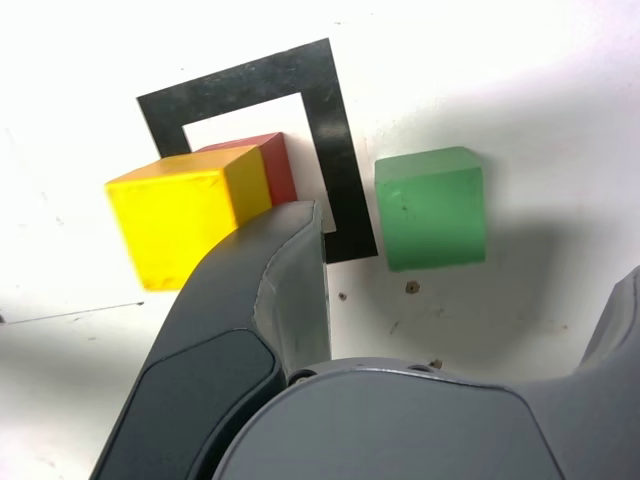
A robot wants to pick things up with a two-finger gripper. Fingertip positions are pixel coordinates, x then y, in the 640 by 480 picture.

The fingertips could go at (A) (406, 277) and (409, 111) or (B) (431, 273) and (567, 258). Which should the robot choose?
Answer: A

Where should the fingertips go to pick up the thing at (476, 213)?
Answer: [[356, 210], [495, 188]]

